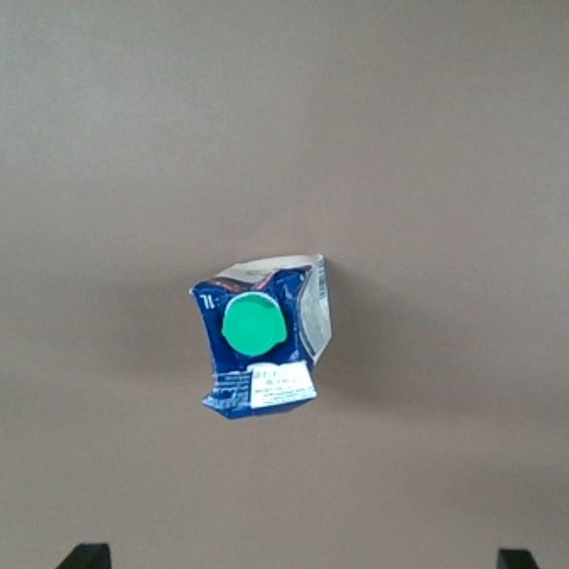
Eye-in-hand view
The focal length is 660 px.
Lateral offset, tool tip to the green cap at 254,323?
left: 4.1 cm
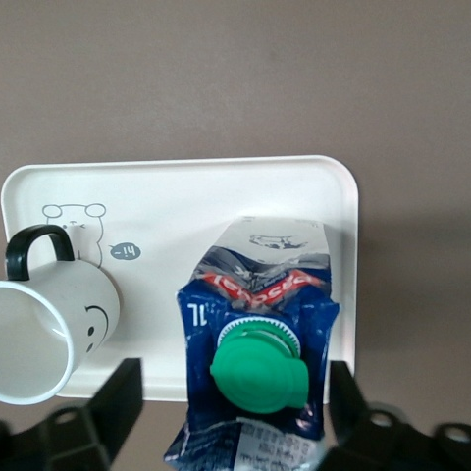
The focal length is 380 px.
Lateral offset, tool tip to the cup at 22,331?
left: 19.3 cm
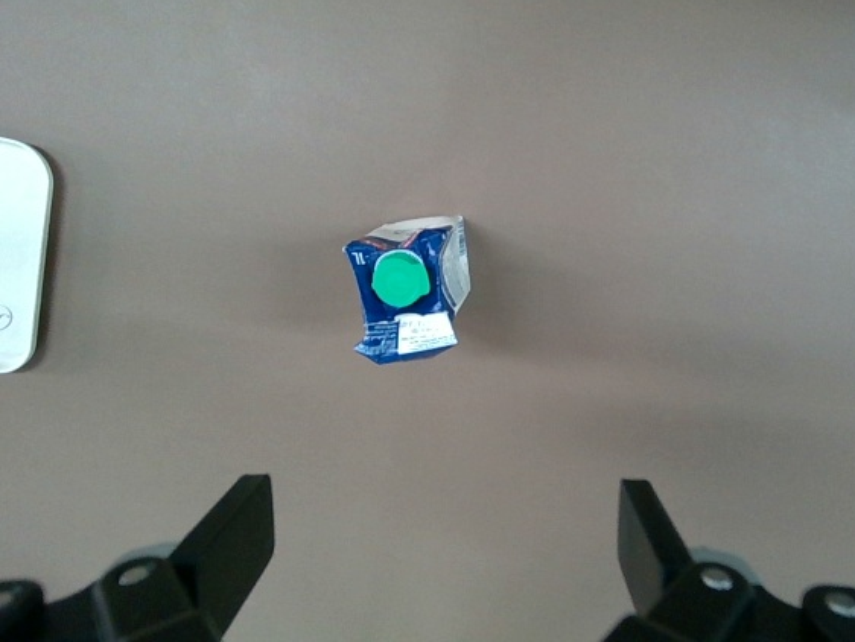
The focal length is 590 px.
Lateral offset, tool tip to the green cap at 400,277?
left: 4.1 cm
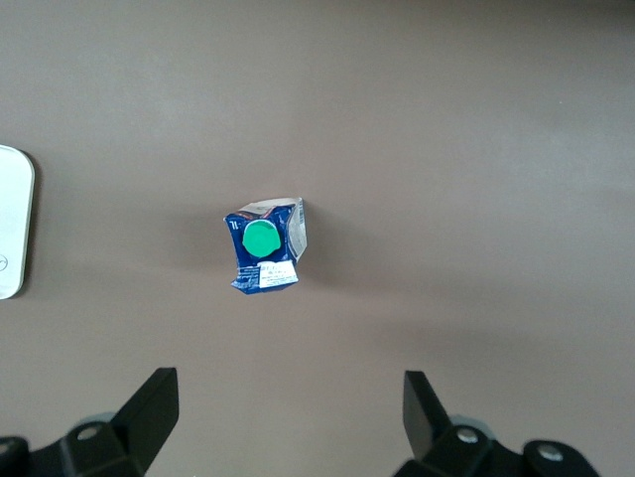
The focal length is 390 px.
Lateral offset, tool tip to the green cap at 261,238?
left: 4.1 cm
